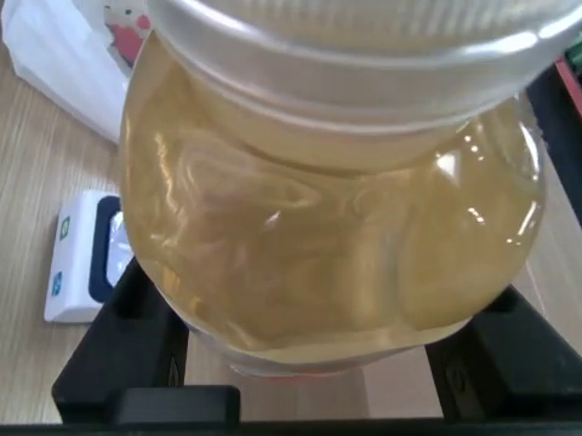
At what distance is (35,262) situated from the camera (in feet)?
0.915

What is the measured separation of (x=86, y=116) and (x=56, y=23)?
0.079 meters

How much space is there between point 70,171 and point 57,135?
35mm

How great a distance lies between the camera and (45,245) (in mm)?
288

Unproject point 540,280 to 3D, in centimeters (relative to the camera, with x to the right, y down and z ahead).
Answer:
(15.3, 3.8, 25.5)

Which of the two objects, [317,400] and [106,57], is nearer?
[106,57]

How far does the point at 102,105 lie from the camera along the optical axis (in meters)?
0.336

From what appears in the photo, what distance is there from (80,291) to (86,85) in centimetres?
18.2

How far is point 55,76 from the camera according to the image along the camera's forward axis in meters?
0.328

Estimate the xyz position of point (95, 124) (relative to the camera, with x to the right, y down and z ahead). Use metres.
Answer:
(-0.181, -0.087, 0.352)

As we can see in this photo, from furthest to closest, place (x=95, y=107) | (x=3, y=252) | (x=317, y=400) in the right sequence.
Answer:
(x=317, y=400)
(x=95, y=107)
(x=3, y=252)

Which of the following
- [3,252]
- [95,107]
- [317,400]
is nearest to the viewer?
[3,252]

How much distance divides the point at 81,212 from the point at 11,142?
10.2 cm

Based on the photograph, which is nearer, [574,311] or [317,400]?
[574,311]

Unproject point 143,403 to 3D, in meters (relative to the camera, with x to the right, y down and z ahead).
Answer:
(-0.024, 0.031, 0.064)

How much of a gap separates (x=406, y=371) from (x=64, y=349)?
0.335 metres

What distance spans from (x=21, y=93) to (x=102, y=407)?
35.0 centimetres

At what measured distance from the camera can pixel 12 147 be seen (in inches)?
11.70

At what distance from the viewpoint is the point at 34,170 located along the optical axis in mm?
303

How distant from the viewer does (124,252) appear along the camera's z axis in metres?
0.276

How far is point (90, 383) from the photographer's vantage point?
0.067 m

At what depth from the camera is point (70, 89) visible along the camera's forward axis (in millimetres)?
332

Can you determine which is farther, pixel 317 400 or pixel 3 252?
pixel 317 400
